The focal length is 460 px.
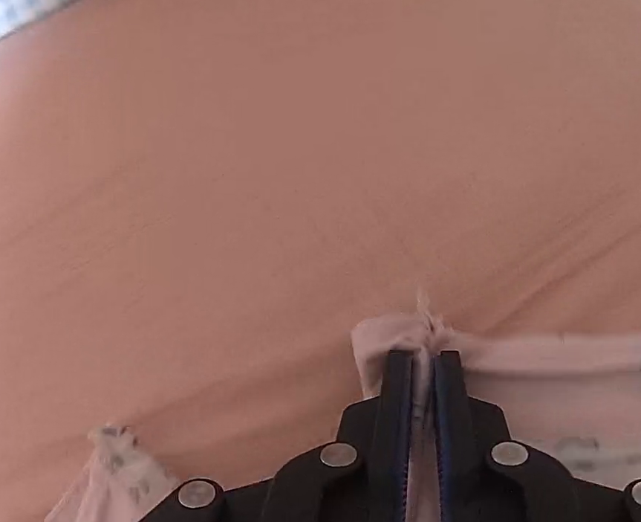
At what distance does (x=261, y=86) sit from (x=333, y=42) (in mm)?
52

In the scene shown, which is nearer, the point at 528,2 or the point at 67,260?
the point at 67,260

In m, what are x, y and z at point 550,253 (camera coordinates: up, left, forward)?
(0.002, -0.082, 0.150)

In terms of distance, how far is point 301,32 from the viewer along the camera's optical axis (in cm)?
26.2

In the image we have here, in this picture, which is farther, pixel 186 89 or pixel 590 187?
pixel 186 89

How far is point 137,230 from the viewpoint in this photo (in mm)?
201

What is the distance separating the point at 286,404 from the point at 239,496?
0.061m

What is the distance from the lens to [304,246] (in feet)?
0.576

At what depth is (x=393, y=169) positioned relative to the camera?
0.611 feet

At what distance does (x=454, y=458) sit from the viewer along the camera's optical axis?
8.3 centimetres

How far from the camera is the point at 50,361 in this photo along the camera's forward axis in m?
0.175

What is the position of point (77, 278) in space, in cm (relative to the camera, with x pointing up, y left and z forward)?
(-0.9, 11.6, 19.6)

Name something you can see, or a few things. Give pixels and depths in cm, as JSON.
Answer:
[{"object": "peach sheet", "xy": [315, 182], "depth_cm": 19.1}]

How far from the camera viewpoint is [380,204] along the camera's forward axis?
6.99 inches

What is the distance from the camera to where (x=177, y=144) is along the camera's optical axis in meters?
0.226

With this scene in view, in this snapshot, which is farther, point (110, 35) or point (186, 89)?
point (110, 35)

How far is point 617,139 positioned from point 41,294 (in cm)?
28.4

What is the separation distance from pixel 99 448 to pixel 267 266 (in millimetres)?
100
